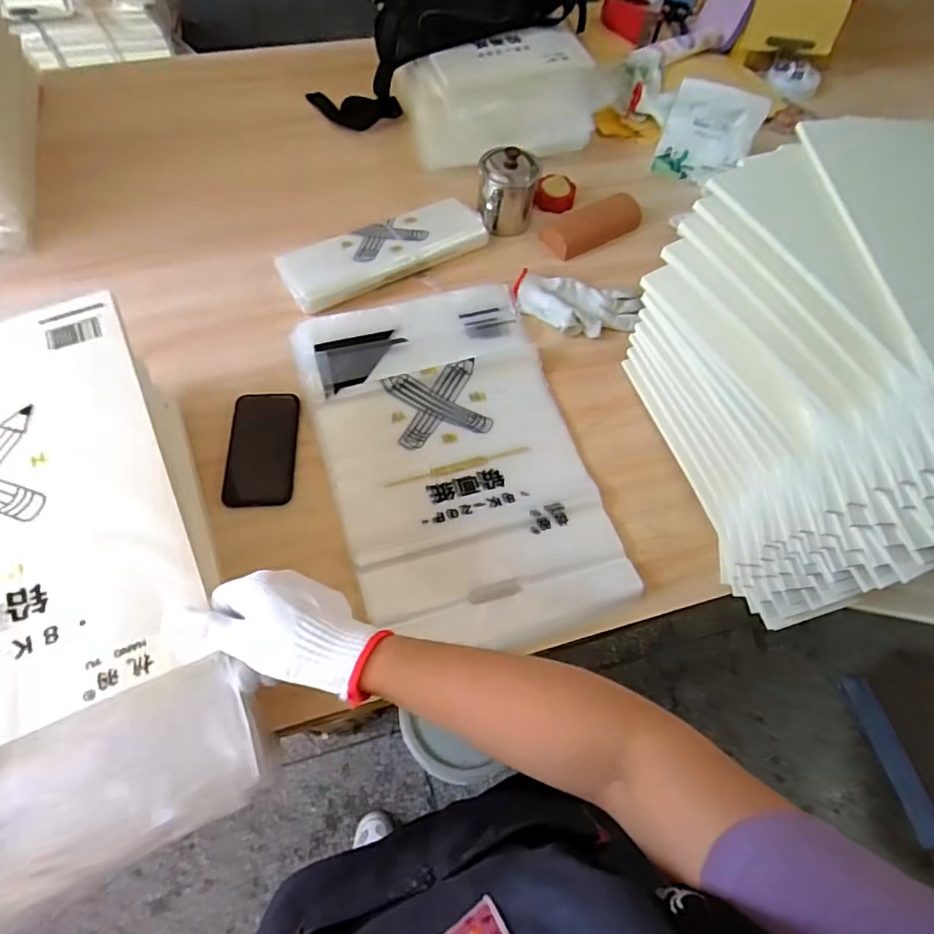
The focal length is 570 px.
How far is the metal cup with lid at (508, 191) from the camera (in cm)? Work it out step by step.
Edge pixels: (508, 146), (508, 237)
Actual size ≈ 13.4 cm
Size in the image = 237 - 146 = 91 px
Distance from the camera = focal length × actual size / size in the image = 570 × 13.4 / 91 = 83.9 cm
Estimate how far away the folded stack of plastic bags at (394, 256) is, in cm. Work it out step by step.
Edge pixels: (287, 290), (478, 213)
Actual size ≈ 29.0 cm
Size in the image = √((478 - 287)² + (290 - 213)²) = 206 px
Distance from the camera = focal length × actual size / size in the image = 570 × 29.0 / 206 = 80.2 cm
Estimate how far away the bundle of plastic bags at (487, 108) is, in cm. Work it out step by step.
Edge pixels: (404, 113), (599, 75)
Actual size ≈ 31.4 cm
Size in the image = √((599 - 404)² + (113 - 75)²) = 199 px
Distance from the camera = focal length × actual size / size in the image = 570 × 31.4 / 199 = 89.9 cm
